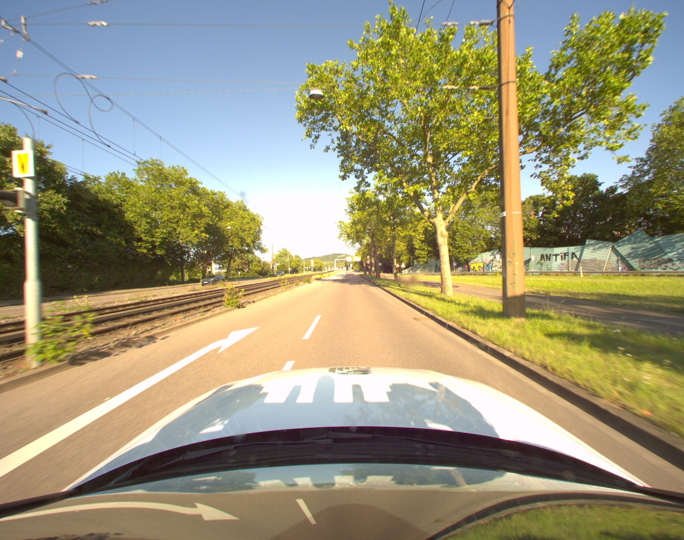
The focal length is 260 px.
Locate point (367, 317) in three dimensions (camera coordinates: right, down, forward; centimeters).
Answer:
(81, 148, 829)

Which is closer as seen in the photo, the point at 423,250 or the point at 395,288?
the point at 395,288

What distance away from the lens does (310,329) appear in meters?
6.77

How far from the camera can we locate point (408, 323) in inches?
287

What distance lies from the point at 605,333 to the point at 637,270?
3837 centimetres

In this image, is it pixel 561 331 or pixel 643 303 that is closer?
pixel 561 331

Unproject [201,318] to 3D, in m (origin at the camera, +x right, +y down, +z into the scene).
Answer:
(-4.25, 1.45, 8.02)

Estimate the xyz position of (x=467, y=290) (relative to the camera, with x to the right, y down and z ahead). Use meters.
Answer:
(8.04, 1.29, 16.55)

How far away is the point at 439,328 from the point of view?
657 centimetres

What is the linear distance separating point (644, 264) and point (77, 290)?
202 feet

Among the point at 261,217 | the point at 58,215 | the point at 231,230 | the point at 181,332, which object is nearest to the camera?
the point at 181,332

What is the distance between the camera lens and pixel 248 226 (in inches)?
2074

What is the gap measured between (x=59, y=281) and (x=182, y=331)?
2891cm

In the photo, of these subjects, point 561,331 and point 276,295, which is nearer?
point 561,331

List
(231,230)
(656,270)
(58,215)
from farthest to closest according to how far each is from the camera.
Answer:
1. (231,230)
2. (656,270)
3. (58,215)

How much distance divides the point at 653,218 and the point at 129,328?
50499 mm

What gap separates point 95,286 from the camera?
28.6 metres

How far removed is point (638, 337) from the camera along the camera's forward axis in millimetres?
4796

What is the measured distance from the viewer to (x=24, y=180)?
431 centimetres

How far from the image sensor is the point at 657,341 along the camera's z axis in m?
4.57

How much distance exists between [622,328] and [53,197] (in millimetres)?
35625

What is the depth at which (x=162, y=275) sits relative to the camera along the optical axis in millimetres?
39254

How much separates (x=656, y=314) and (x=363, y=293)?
1214 cm
